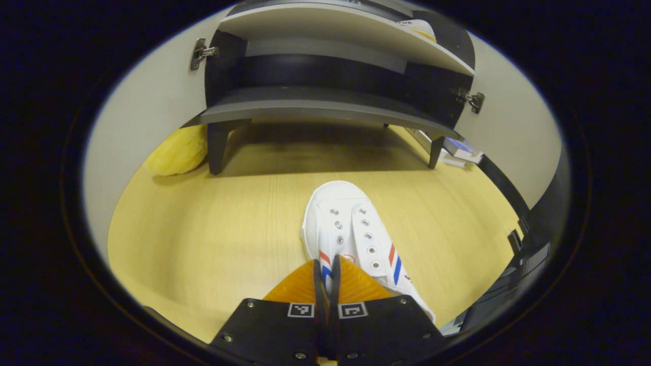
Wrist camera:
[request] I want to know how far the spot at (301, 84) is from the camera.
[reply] 13.7 inches
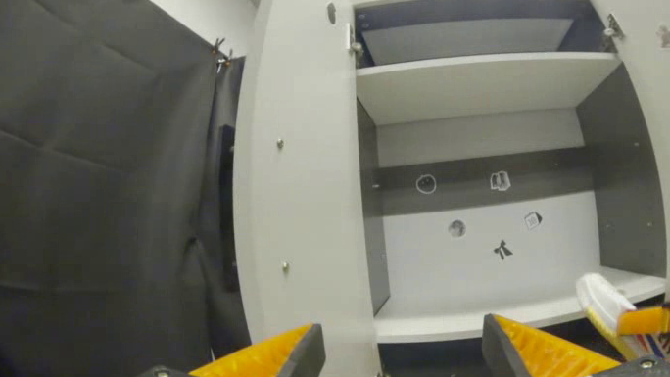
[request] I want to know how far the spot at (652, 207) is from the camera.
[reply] 11.8 inches
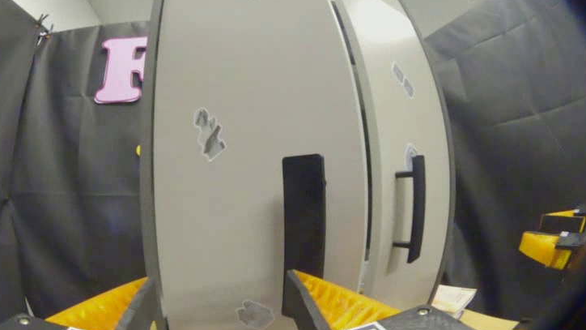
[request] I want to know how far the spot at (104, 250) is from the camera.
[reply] 26.5 inches
